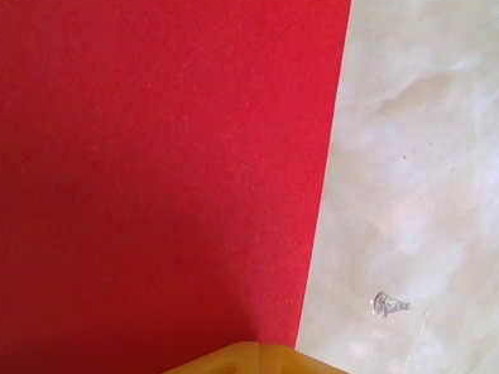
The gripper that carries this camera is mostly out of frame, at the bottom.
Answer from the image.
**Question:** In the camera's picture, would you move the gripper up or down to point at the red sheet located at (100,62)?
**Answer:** up

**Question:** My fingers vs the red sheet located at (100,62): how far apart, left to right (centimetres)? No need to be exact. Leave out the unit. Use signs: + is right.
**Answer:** -2

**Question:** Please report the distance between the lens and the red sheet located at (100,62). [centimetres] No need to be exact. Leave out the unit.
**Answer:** 7

